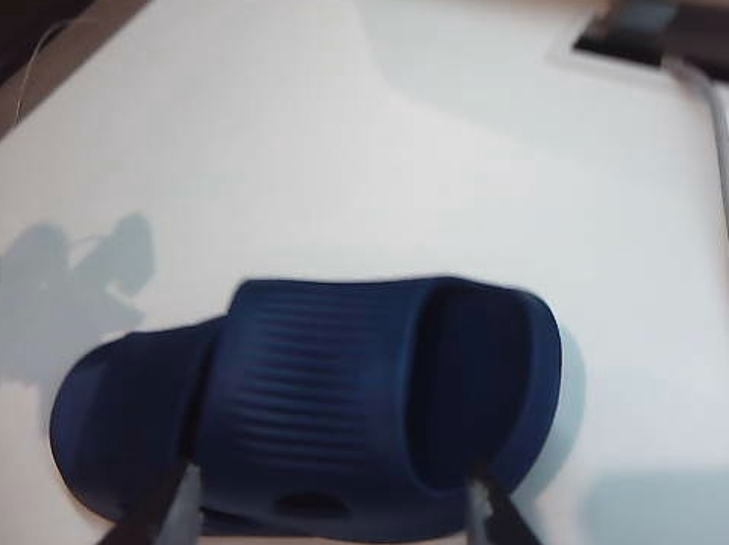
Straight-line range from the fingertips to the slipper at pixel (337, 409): 0.199m.
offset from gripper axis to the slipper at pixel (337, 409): Left 0.019m and down 0.141m.
